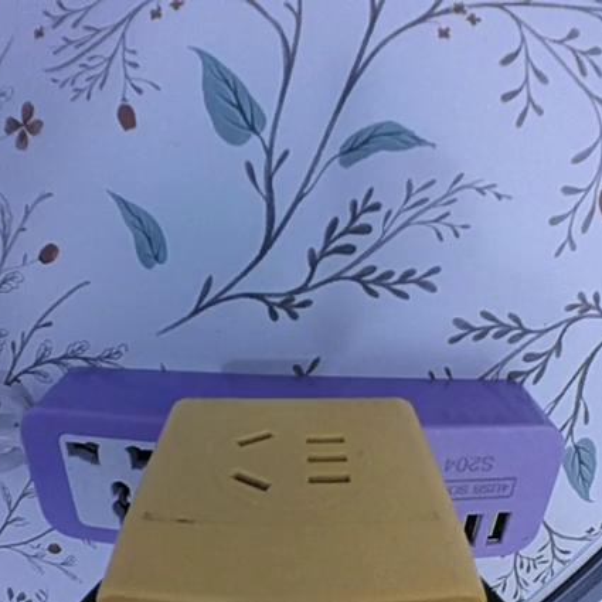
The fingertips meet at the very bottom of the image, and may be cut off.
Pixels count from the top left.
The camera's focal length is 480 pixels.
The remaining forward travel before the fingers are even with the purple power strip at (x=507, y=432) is 3.5 centimetres.
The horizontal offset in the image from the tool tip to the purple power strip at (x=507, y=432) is 5.8 centimetres to the right.
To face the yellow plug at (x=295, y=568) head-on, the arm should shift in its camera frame up.
